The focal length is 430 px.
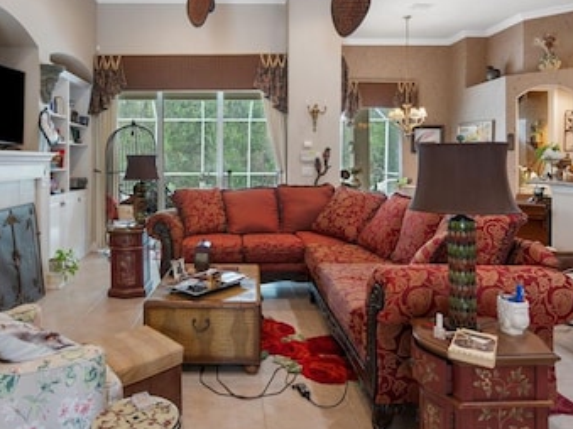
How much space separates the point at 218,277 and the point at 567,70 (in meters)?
5.97

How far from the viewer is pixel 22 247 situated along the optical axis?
3508mm

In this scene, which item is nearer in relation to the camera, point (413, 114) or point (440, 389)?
point (440, 389)

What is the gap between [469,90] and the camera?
291 inches

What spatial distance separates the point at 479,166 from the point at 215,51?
15.5 ft

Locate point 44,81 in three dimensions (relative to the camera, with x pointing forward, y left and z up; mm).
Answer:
(3922, 2472, 1354)

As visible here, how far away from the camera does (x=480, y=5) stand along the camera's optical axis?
617cm

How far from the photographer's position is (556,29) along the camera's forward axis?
6411mm

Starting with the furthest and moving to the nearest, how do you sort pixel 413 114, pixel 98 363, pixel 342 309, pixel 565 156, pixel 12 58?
pixel 413 114, pixel 565 156, pixel 12 58, pixel 342 309, pixel 98 363

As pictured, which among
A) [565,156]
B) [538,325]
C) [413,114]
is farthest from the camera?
[413,114]

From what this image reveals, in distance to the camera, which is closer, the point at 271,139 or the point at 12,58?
the point at 12,58

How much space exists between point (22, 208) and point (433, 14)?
20.3 ft

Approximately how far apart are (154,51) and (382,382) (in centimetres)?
502

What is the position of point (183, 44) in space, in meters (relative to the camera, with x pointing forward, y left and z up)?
(5.47, 1.44, 2.36)

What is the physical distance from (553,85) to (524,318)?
231 inches

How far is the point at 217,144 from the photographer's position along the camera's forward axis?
602 centimetres

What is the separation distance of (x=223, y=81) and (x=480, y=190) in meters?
4.64

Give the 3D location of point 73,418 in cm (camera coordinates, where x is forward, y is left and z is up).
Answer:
(153, 76, -71)

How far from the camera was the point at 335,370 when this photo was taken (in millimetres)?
2743

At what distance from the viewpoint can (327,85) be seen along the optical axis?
5556 millimetres

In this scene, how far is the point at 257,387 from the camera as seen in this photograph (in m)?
2.54

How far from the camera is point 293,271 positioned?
13.1 ft

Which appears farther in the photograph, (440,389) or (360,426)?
(360,426)
